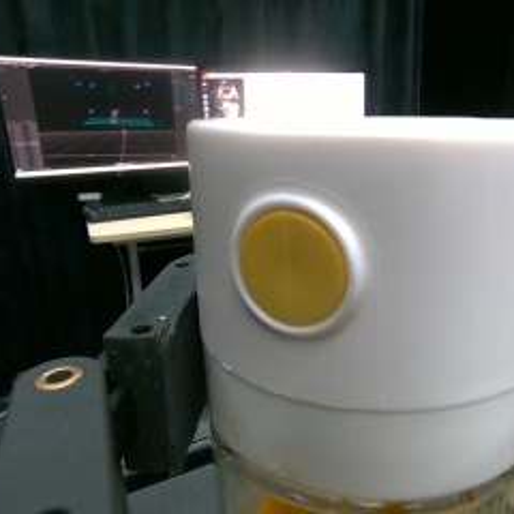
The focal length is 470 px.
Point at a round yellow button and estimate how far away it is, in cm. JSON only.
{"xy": [292, 266], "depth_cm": 5.9}
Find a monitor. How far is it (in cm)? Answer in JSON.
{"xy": [97, 114], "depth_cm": 146.1}
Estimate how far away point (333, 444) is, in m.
0.07
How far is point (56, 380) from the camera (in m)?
0.07
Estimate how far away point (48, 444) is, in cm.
5.6
